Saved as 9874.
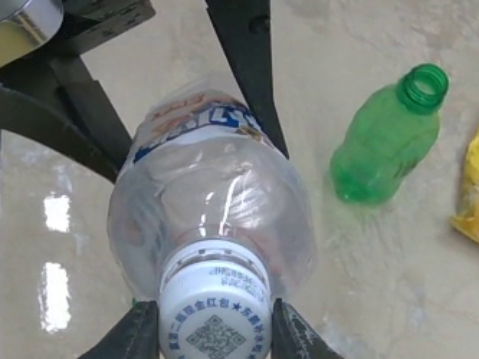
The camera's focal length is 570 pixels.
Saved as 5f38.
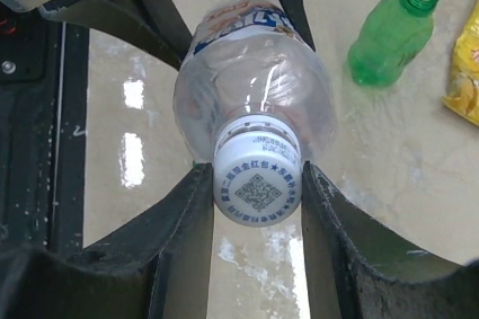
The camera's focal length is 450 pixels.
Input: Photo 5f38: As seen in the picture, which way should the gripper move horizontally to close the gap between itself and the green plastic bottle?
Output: right
